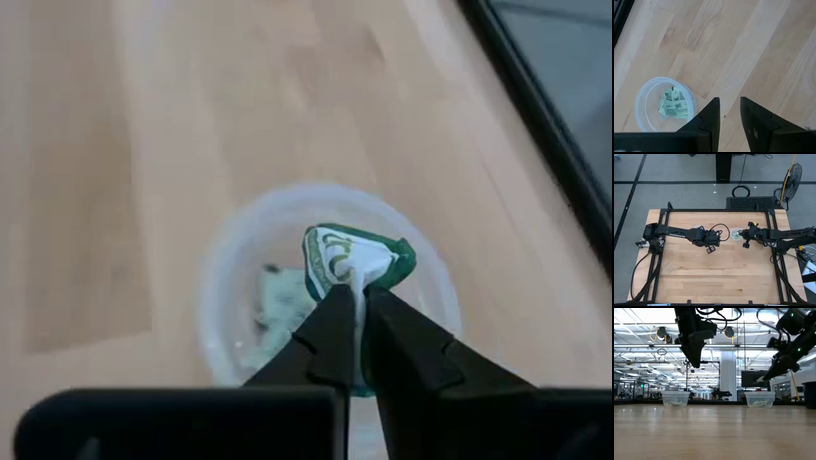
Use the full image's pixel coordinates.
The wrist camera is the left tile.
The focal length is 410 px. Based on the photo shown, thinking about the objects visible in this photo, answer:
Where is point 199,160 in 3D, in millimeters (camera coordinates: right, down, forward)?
(-59, -39, 231)

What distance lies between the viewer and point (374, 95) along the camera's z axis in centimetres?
30.3

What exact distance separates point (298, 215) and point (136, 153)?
9.2cm

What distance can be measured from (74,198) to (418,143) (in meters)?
0.218

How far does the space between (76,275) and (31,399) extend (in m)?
0.052

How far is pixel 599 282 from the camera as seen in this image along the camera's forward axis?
0.283 m

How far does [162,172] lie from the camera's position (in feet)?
0.724

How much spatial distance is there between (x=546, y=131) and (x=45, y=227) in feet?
1.133

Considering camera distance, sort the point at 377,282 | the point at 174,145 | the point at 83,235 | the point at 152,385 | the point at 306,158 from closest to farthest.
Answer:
the point at 377,282
the point at 152,385
the point at 83,235
the point at 174,145
the point at 306,158

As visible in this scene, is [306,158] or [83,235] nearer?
[83,235]

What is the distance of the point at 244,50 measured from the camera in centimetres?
28.3

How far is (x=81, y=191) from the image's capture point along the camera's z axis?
0.202 m

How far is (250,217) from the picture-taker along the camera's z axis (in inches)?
8.84

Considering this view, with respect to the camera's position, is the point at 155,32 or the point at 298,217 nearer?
the point at 298,217

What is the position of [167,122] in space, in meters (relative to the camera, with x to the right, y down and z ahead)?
(-0.078, -0.061, 0.237)

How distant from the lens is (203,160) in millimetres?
232

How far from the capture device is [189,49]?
0.268 meters
